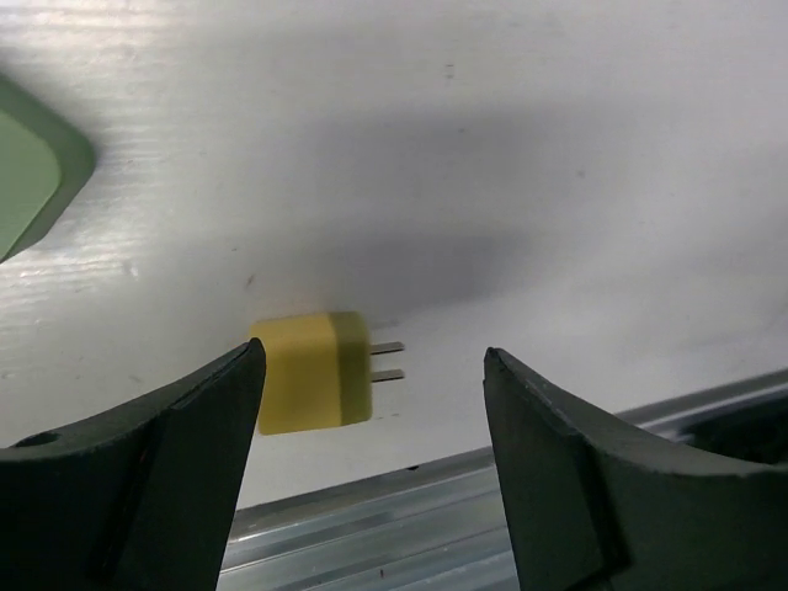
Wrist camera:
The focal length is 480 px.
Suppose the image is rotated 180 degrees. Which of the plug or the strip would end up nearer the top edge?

The plug

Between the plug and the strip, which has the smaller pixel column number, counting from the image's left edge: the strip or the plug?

The strip

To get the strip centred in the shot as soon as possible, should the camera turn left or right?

Left

